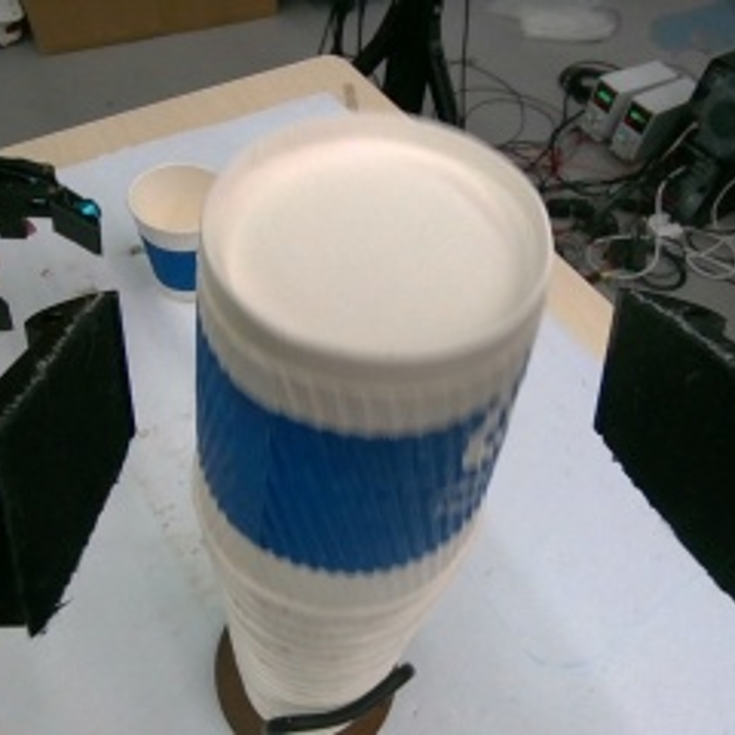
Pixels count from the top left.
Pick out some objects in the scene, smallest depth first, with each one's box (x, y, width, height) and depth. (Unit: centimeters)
blue and white paper cup: [129, 162, 85, 138], 50.4 cm
black tripod: [352, 0, 110, 126], 142.9 cm

